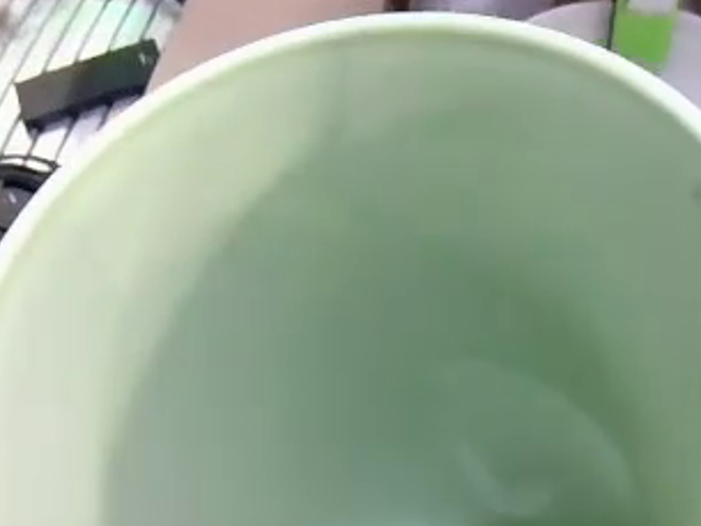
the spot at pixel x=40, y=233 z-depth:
10.5 cm
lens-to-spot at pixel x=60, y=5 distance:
86.3 cm
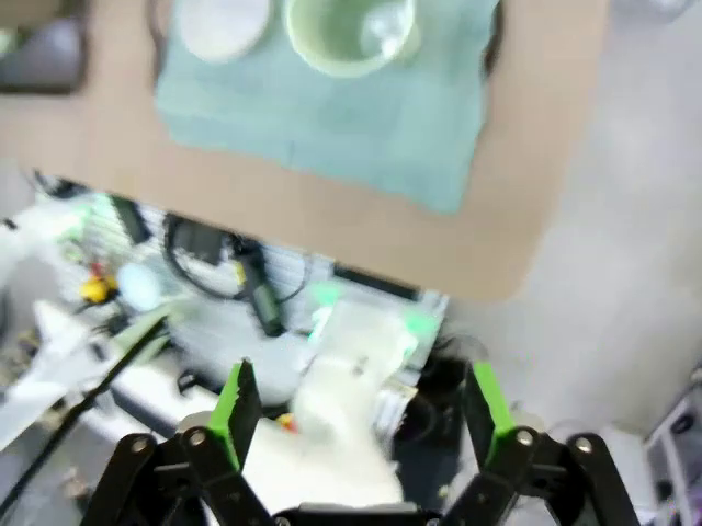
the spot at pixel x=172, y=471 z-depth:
8.9 cm
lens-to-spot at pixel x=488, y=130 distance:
38.1 cm
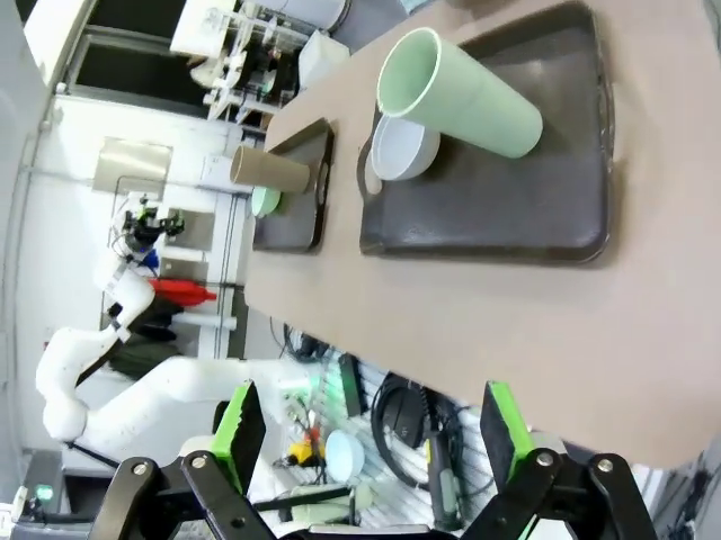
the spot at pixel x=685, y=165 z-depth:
25.3 cm
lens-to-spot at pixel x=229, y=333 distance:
439.7 cm
